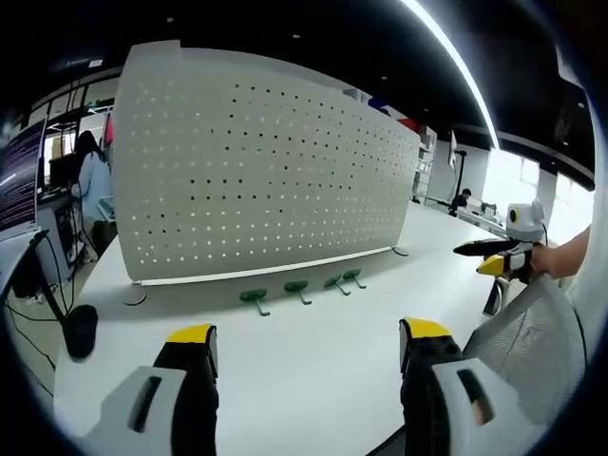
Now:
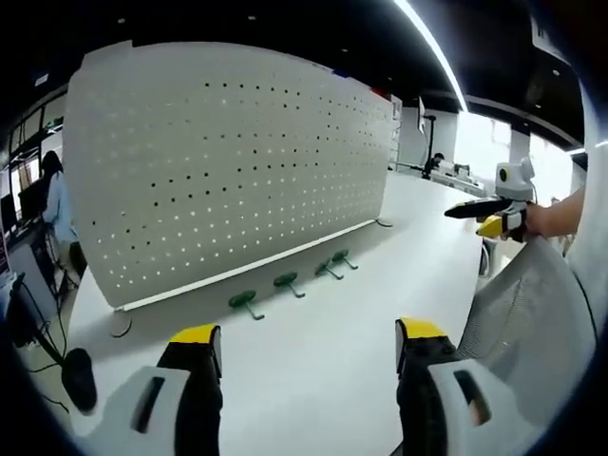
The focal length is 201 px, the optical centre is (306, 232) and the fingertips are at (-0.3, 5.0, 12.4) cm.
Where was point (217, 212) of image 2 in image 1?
[244, 215]
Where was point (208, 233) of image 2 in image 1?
[234, 232]
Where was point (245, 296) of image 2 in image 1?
[256, 294]
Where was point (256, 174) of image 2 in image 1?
[285, 188]
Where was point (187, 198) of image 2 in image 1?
[221, 198]
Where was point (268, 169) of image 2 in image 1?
[296, 185]
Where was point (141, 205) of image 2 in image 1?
[178, 196]
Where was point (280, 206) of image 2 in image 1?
[302, 220]
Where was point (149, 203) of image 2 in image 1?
[186, 196]
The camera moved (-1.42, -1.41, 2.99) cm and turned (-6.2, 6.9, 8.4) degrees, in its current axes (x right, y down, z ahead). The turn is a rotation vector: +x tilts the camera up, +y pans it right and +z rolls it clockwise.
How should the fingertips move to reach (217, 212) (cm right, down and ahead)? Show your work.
In image 1: (244, 215)
Lens distortion: small
Corrected for the turn = (244, 215) rotated by (6.2, -6.9, -8.4) degrees = (212, 203)
Parallax in y = 203 − 212 = -9 px, too small to triangulate
Depth by eye ≈ 27.8 cm
Right of the camera ≈ -13.3 cm
Down from the camera ≈ -2.9 cm
Offset = (right, down, depth) − fingertips = (-13.3, -2.9, 27.8) − (-0.3, 5.0, 12.4) = (-13.0, -7.9, 15.4) cm
Would closing now pinch that exact spot? no
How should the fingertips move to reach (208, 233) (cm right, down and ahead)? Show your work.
In image 1: (234, 232)
Lens distortion: too large to triangulate
Depth by eye ≈ 28.1 cm
Right of the camera ≈ -14.9 cm
Down from the camera ≈ 0.2 cm
Offset = (right, down, depth) − fingertips = (-14.9, 0.2, 28.1) − (-0.3, 5.0, 12.4) = (-14.6, -4.8, 15.7) cm
Would closing now pinch that exact spot? no
